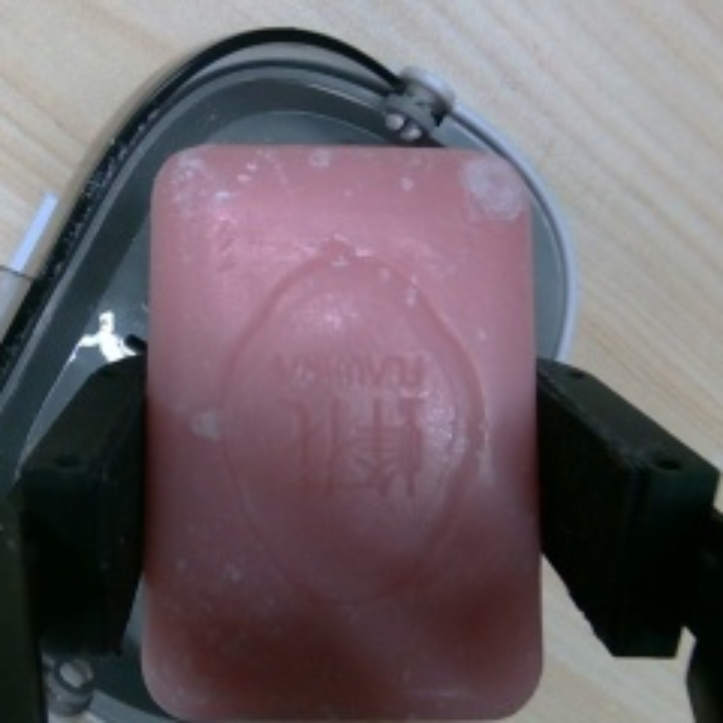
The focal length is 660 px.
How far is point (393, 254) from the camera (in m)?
0.08
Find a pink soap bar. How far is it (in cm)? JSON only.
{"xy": [341, 549], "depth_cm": 7.7}
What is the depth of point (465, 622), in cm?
7.8
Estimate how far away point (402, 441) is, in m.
0.08
